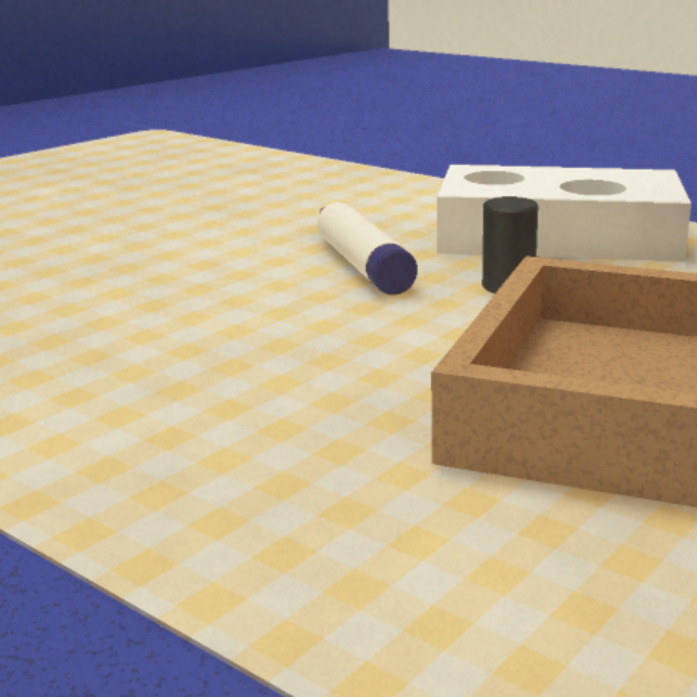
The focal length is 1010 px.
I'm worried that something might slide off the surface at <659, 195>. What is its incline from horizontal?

1°

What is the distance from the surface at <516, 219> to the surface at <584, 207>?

6 centimetres

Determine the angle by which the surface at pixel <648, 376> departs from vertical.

90°

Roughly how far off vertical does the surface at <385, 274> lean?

0°

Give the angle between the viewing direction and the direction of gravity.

67°

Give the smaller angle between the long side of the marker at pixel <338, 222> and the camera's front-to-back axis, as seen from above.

17°

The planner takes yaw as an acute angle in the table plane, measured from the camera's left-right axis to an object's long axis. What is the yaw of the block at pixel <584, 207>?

11°

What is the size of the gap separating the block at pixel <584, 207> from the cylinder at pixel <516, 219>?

3 centimetres

